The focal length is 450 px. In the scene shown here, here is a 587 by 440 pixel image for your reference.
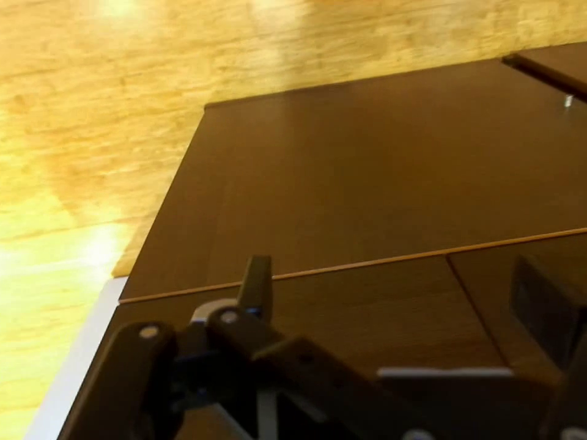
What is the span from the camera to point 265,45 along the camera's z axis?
1.040 metres

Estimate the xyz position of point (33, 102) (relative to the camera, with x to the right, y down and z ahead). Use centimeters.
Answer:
(-61.7, -27.9, 109.1)

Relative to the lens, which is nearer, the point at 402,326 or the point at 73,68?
the point at 402,326

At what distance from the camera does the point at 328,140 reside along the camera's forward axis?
2.531ft

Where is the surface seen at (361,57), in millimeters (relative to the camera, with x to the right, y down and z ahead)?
(162, -387, 1061)

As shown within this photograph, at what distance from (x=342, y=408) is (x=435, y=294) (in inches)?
13.78

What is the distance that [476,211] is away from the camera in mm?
508

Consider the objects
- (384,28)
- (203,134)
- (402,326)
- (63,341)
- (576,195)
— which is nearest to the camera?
(402,326)

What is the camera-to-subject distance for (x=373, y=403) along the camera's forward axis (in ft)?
0.252

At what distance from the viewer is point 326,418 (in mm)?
78

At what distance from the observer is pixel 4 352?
149.1 centimetres

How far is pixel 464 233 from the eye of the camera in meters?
0.475

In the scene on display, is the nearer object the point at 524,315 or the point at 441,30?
the point at 524,315

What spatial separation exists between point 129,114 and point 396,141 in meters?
0.702

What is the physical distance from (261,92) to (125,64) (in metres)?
0.317

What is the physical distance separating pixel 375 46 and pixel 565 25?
0.449 meters

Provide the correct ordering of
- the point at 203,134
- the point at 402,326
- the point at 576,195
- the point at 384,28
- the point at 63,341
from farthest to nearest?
the point at 63,341
the point at 384,28
the point at 203,134
the point at 576,195
the point at 402,326

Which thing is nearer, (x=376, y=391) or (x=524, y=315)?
(x=376, y=391)

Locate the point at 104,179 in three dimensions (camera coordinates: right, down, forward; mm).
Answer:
(-497, -107, 1198)

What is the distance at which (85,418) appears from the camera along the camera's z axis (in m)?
0.084

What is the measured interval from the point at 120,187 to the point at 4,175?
0.943 ft

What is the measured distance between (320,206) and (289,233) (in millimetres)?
70

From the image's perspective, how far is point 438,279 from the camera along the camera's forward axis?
0.421m
